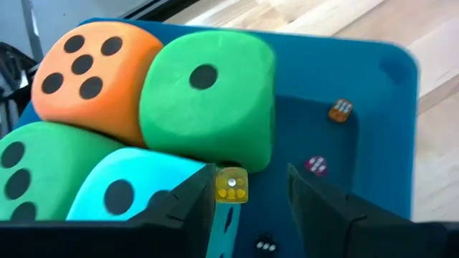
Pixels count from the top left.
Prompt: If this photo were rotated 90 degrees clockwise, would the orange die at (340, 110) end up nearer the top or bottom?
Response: Bottom.

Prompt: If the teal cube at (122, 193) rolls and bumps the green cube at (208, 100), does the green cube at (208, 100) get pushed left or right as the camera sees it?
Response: Right.

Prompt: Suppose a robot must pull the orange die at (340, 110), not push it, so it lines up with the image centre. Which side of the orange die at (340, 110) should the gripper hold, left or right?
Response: Left.

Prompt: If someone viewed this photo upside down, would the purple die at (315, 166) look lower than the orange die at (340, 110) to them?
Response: No.

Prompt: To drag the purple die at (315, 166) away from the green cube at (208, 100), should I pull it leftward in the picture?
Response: No.

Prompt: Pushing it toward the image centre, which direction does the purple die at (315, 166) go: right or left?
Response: Left.

